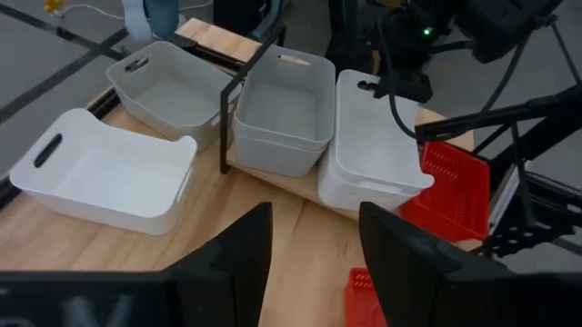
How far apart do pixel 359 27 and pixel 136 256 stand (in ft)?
1.583

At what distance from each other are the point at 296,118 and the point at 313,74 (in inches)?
3.50

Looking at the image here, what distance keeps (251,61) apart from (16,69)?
6.261 feet

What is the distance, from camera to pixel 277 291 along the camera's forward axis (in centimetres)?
41.7

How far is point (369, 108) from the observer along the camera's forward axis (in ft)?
1.658

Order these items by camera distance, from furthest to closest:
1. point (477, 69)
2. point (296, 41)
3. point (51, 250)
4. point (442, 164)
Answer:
1. point (477, 69)
2. point (296, 41)
3. point (442, 164)
4. point (51, 250)

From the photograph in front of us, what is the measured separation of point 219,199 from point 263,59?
254 mm

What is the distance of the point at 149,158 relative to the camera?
0.473m

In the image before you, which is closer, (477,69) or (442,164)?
(442,164)

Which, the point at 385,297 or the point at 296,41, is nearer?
the point at 385,297

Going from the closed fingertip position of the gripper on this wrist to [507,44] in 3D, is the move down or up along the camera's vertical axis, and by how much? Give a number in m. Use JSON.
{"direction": "up", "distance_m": 0.154}

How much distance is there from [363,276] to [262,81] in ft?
1.238

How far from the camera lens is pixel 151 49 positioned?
0.549 metres

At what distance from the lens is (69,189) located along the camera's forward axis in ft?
1.406

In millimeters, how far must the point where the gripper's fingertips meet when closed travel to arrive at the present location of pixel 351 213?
368

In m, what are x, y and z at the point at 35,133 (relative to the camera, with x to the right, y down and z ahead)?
(-1.230, -0.154, 1.389)

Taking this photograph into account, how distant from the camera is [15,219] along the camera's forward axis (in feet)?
1.304

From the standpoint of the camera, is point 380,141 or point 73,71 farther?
point 73,71

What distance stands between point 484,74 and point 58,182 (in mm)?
3072

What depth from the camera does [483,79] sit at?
8.302 ft

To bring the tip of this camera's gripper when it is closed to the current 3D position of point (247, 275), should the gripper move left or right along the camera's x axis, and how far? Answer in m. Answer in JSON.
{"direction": "left", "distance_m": 0.021}

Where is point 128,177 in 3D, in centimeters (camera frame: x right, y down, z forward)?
(-25.8, 1.8, 45.9)

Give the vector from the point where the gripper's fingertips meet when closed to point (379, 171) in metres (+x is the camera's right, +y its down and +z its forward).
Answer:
(0.119, -0.012, 0.329)

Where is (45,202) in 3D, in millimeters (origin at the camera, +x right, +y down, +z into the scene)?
(-321, 47, 379)

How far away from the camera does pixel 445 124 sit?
1.822 ft

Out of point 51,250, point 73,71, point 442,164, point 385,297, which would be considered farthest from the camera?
point 73,71

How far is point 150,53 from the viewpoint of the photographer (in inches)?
21.70
